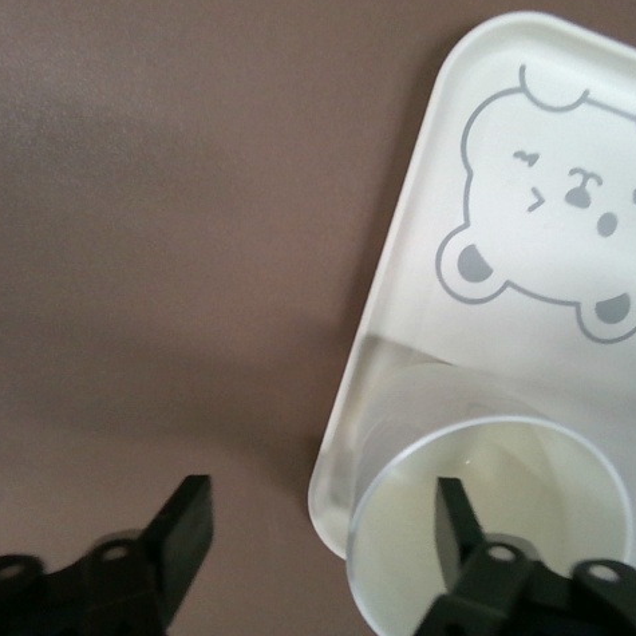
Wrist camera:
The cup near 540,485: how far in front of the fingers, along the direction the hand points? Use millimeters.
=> It's 25 millimeters.
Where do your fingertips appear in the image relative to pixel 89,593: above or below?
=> The fingertips appear above pixel 89,593 in the image.
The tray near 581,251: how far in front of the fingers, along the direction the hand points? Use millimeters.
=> It's 51 millimeters.
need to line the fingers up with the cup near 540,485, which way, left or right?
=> Looks like right.
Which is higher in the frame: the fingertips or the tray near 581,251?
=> In the frame, the tray near 581,251 appears higher than the fingertips.
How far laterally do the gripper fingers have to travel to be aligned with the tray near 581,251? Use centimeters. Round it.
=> Something like 10 centimeters right.
